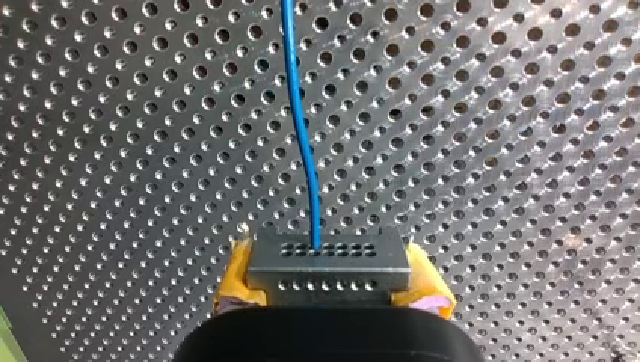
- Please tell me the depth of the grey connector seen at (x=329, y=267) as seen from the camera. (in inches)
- 4.7 inches.
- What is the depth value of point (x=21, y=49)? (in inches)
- 11.5 inches.
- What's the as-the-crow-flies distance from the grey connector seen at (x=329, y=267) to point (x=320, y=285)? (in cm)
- 0.6 centimetres.
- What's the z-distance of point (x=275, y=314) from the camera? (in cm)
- 8.6 centimetres.
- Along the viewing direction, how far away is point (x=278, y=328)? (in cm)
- 8.3 centimetres.
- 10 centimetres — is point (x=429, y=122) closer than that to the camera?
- No.
